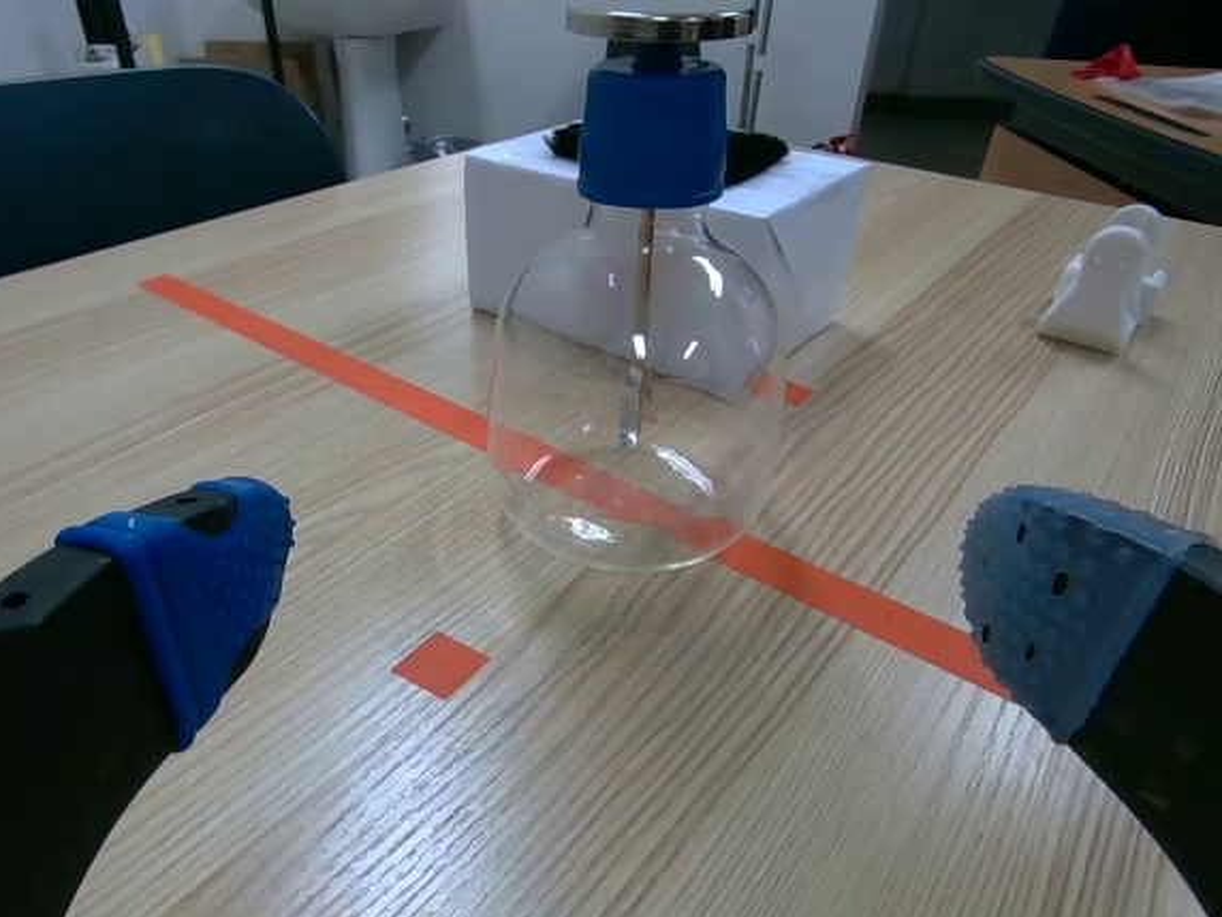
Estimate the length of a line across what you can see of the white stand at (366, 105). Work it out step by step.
True span: about 15.1 cm
Edges: (343, 108), (400, 102)
Span in the image = sqrt((400 - 343)^2 + (108 - 102)^2) = 57 px
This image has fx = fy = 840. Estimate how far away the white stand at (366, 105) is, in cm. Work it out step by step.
Distance = focal length * true span / span in the image = 840 * 15.1 / 57 = 222.5 cm
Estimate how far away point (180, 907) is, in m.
0.179
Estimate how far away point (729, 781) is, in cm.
20.9
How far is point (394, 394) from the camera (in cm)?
36.2
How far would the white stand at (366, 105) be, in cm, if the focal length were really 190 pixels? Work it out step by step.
Distance = focal length * true span / span in the image = 190 * 15.1 / 57 = 50.3 cm
